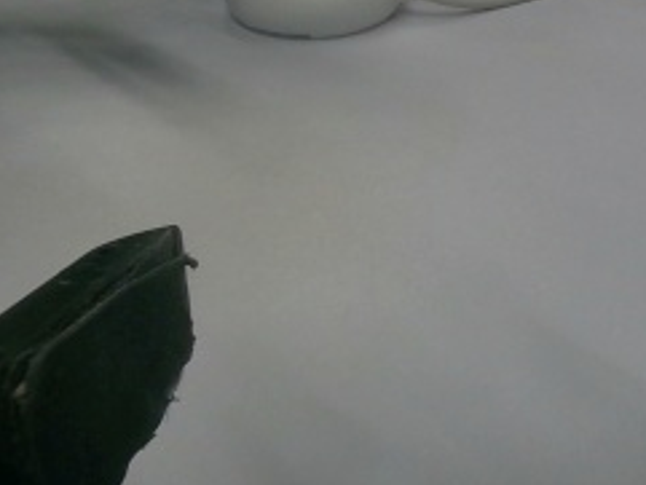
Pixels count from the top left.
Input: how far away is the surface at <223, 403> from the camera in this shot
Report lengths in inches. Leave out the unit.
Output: 7.1
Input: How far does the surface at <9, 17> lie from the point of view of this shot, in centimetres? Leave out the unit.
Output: 40.6
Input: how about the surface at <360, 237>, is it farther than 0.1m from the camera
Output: yes
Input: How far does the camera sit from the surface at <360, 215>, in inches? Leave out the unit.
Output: 9.2
